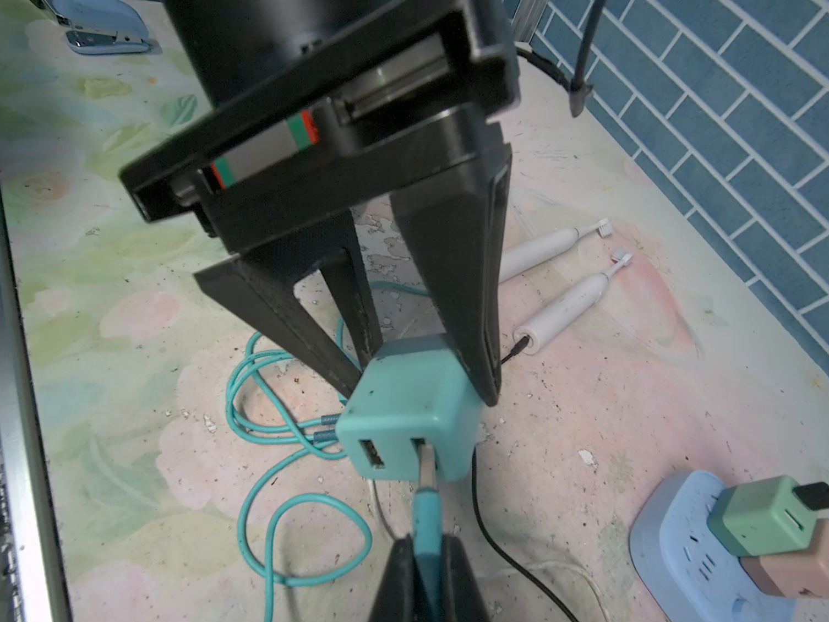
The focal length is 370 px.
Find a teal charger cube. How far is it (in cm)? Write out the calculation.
Position in the image: (415, 402)
Opposite edges: (409, 338), (409, 480)
Size in the image = 480 - 338 = 142 px
Physical size: about 4.7 cm
Distance from the camera = focal length * physical size / size in the image = 370 * 4.7 / 142 = 12.2 cm
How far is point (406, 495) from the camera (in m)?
0.233
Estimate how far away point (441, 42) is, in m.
0.069
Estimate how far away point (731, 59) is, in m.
0.473
